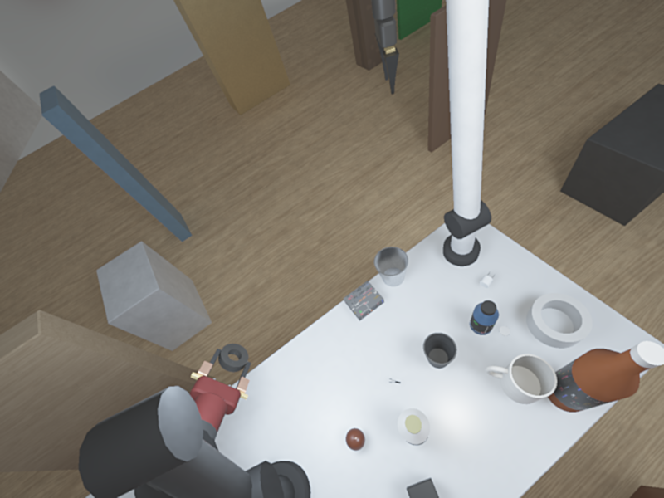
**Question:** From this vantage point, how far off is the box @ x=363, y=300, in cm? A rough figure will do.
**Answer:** 84 centimetres.

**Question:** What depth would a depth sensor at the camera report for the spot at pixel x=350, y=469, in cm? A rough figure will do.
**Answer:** 67 centimetres.

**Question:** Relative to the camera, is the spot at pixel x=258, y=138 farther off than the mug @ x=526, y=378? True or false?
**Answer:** True.

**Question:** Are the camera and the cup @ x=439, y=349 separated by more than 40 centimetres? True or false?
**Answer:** True.

